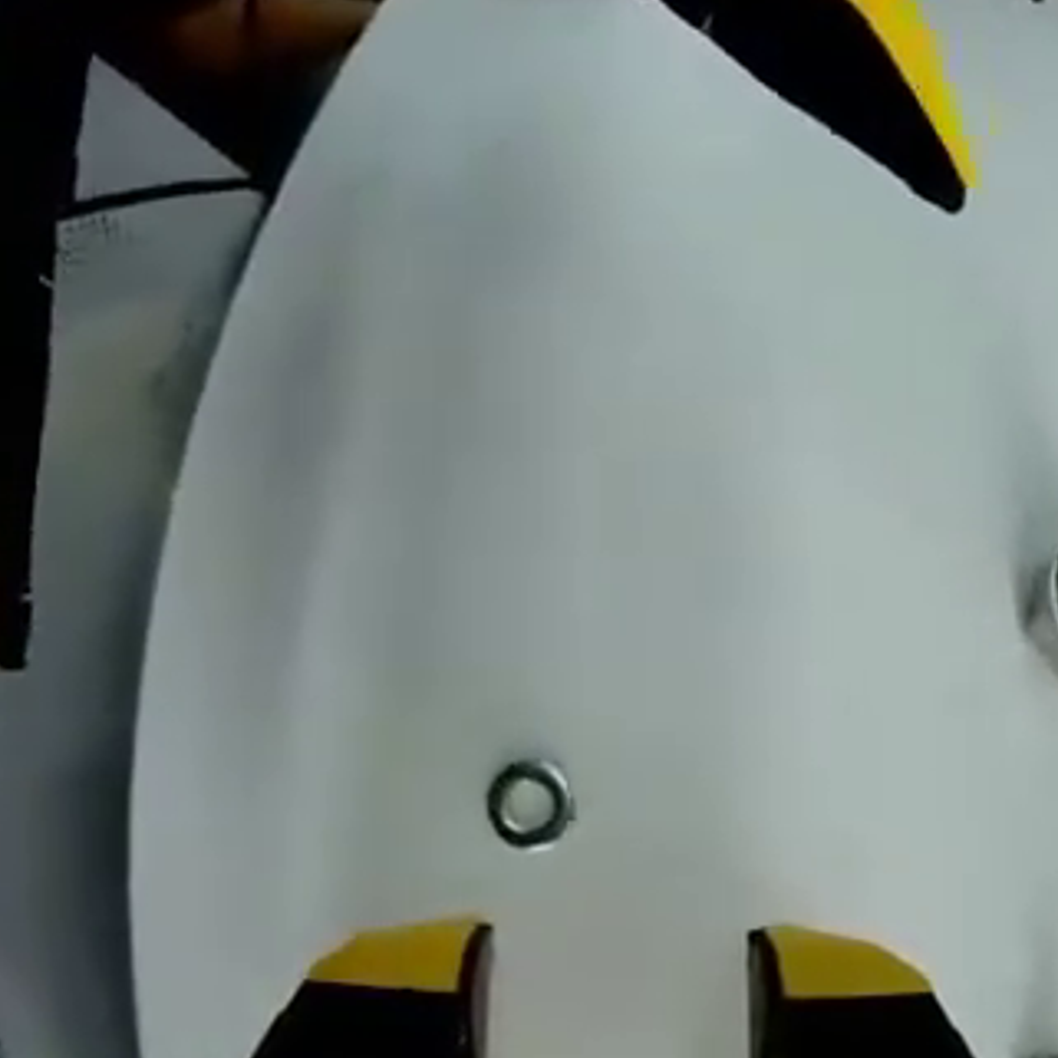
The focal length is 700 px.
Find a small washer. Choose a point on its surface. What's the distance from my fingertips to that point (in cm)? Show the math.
Where the fingertips would meet: at (613, 945), depth ≈ 12.5 cm
Small washer: at (525, 799), depth ≈ 14.9 cm
Forward = object depth − fingertip depth = 14.9 − 12.5 = 2.4 cm
Right of the fingertips ≈ -1.9 cm
Down from the fingertips ≈ -2.4 cm
Total distance = √(forward² + right² + down²) = √(2.4² + (-1.9)² + (-2.4)²) = 3.9 cm
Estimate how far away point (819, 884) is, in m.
0.14
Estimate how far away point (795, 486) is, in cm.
16.6
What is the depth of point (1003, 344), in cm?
17.6
